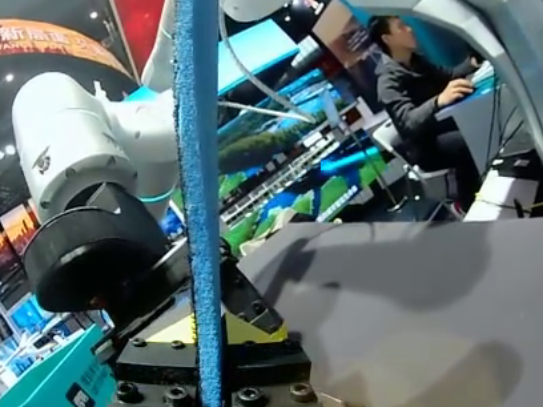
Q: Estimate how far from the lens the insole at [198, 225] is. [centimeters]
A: 6.2 cm.
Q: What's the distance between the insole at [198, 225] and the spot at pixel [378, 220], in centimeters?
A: 248.6 cm.
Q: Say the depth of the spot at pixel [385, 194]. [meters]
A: 2.715 m.
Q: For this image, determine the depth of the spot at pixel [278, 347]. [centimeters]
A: 8.2 cm.
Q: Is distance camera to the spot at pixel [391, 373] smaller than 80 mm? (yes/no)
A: No.
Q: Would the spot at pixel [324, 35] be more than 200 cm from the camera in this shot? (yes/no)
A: Yes.
